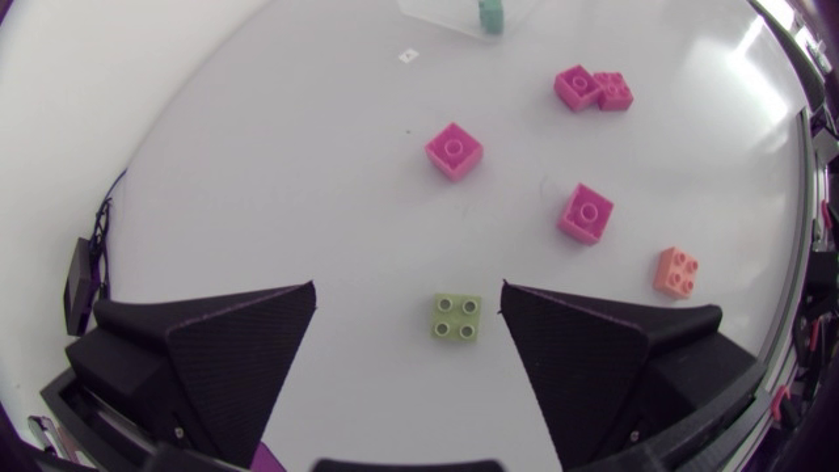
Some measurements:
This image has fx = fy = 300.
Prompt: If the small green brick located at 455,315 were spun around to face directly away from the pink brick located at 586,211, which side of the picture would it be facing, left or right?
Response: left

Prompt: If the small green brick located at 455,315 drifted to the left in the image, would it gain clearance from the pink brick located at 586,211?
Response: yes

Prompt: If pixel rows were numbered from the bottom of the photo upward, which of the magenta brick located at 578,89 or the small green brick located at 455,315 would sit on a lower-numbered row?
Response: the small green brick

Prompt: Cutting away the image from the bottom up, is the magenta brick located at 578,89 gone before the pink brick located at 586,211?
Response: no

